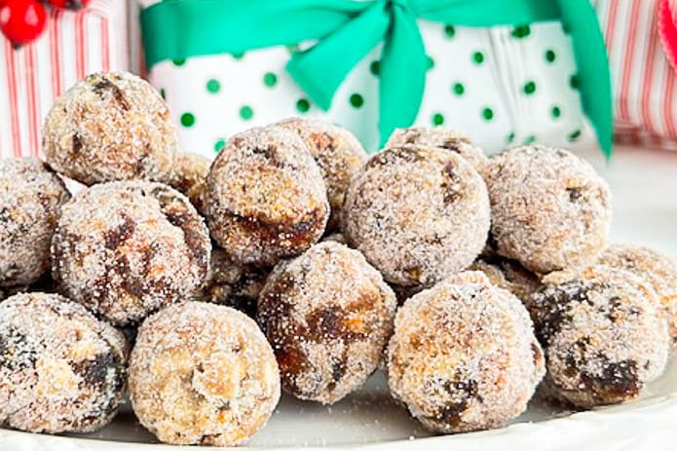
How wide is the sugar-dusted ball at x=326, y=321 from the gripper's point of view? 0.032 m
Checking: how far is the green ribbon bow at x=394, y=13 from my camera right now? 0.584 m
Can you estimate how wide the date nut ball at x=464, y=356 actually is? 0.031 m
